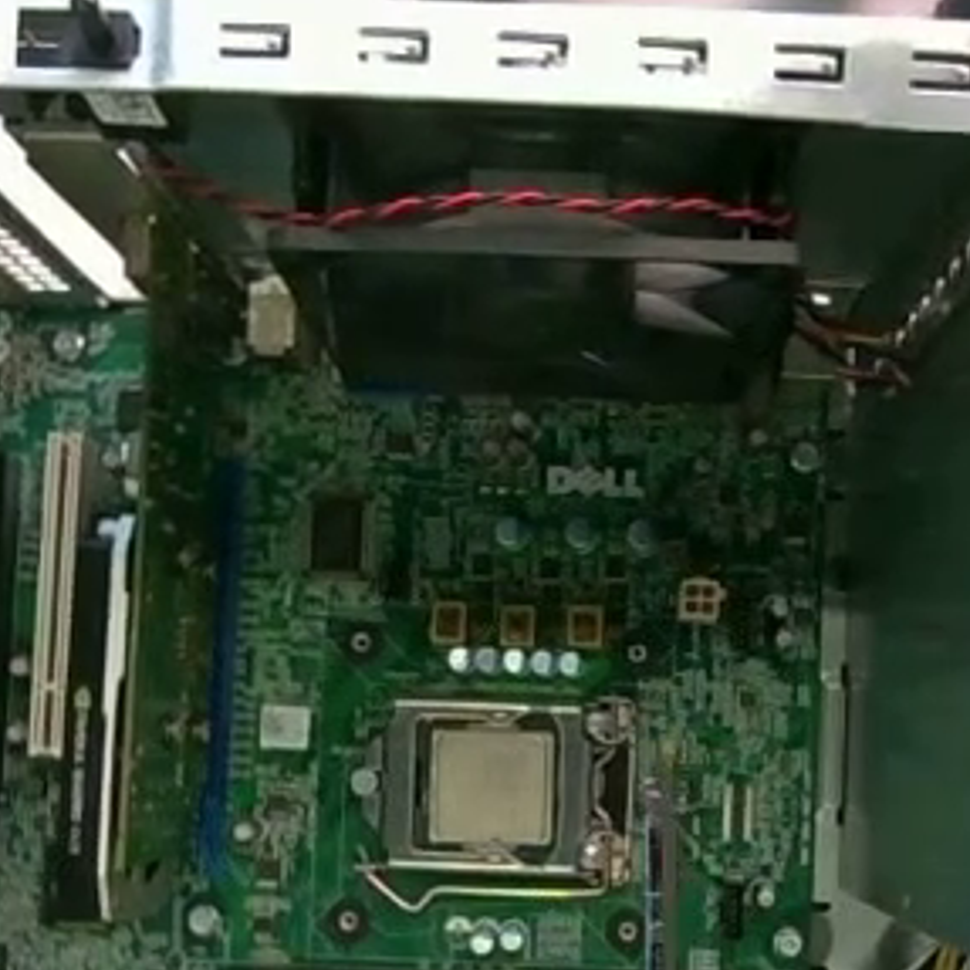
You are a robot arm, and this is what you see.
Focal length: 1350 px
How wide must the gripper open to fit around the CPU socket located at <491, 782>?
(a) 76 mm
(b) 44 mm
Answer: b
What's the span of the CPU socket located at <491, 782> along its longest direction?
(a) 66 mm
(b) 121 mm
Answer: a
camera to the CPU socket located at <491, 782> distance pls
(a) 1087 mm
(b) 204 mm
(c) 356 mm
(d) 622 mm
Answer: c
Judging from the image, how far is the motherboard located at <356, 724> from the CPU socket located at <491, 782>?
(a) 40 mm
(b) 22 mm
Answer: a
